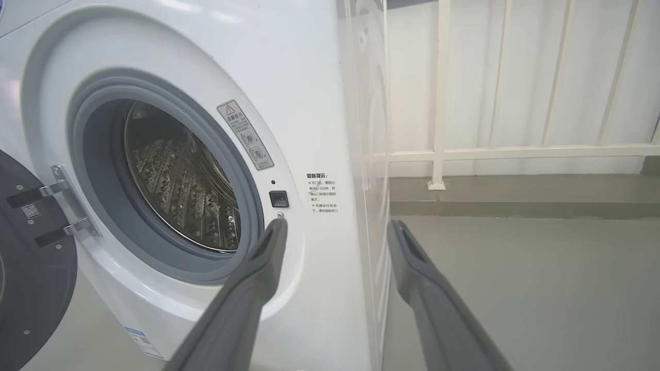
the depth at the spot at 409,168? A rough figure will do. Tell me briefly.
Approximately 1134 mm.
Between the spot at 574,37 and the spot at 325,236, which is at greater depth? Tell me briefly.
The spot at 574,37, by depth.
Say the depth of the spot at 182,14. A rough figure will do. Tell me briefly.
That's 225 mm.
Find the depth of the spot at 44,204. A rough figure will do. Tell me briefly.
Maybe 386 mm.
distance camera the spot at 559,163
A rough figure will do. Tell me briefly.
1015 mm or so.
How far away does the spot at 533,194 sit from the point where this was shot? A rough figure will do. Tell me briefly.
About 946 mm.
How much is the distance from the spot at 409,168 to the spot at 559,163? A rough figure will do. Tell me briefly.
Around 605 mm, point to point.
